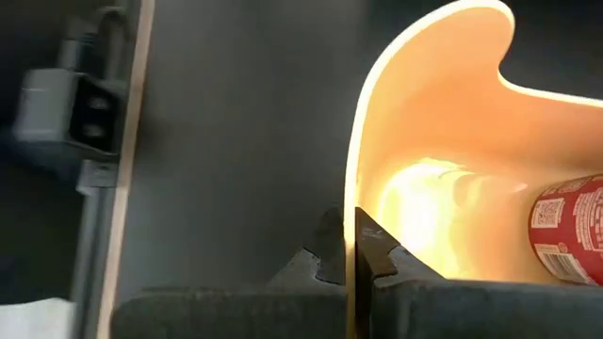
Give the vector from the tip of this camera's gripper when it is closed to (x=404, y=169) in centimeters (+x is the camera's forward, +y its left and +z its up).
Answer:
(6.6, -4.5, 1.9)

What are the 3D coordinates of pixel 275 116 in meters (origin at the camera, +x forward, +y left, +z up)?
(0.211, 0.022, 0.038)

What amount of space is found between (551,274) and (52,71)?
0.29 m

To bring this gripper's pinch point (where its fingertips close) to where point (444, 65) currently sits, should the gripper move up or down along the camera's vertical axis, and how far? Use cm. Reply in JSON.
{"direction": "up", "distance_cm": 5.8}

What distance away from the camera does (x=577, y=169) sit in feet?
0.55

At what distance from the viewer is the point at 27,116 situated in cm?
16.2

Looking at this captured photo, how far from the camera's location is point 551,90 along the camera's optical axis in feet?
0.66

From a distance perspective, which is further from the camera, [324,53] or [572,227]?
[324,53]

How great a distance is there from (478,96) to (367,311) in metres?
0.11

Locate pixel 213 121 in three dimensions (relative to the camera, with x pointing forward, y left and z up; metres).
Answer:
(0.213, 0.066, 0.034)

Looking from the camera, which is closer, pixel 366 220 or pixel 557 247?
pixel 366 220

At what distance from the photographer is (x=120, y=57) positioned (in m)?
0.22

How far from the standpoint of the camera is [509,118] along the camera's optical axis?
14.5 centimetres

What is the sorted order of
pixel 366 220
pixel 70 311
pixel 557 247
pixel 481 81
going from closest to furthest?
pixel 366 220
pixel 481 81
pixel 557 247
pixel 70 311

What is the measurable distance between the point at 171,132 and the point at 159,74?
47mm

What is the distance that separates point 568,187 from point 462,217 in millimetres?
53

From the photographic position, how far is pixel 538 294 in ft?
0.11

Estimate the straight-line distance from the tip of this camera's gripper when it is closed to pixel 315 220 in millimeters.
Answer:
87

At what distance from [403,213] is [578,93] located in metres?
0.15

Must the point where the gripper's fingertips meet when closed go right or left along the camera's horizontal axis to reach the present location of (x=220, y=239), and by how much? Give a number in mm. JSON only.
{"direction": "left", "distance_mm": 67}

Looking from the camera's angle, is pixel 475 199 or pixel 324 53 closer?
pixel 475 199

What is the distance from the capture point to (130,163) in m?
0.21

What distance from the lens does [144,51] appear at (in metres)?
0.23

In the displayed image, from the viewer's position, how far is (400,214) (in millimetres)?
172

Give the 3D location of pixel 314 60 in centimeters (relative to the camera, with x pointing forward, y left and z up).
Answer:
(21.9, -0.5, 7.9)

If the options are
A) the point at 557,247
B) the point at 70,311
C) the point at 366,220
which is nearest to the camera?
the point at 366,220

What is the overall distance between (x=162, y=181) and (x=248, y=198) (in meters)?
0.06
